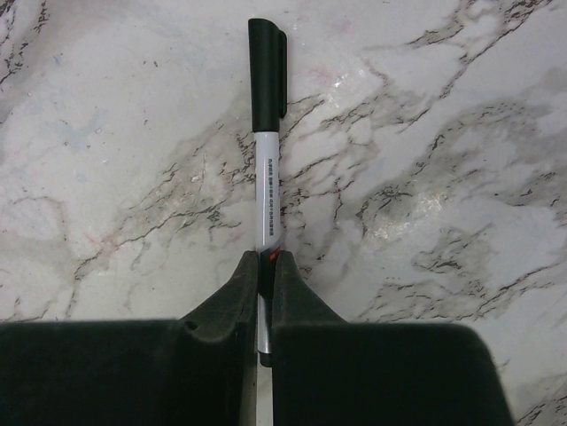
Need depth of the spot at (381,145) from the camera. 14.4 centimetres
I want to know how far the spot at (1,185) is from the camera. 15.5 centimetres
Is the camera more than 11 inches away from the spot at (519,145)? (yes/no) no
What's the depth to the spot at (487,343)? 15.4 centimetres
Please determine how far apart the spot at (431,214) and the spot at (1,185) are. 19.0 centimetres
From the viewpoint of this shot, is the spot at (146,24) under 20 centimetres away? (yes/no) yes
